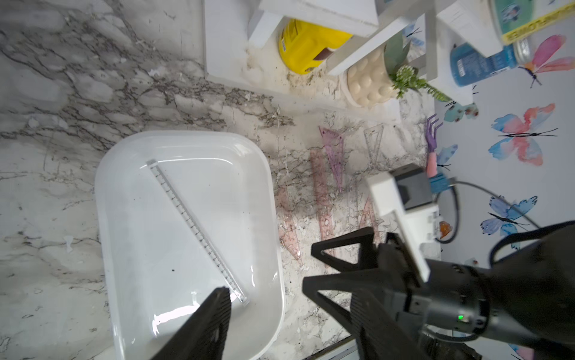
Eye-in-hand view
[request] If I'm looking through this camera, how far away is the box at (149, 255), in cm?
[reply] approx. 23 cm
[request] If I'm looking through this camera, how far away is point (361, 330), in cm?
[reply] approx. 8 cm
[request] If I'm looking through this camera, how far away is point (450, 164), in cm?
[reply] approx. 67 cm
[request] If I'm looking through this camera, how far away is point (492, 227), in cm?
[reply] approx. 58 cm
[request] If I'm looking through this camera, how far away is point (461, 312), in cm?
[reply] approx. 16 cm
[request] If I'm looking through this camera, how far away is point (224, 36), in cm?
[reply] approx. 28 cm
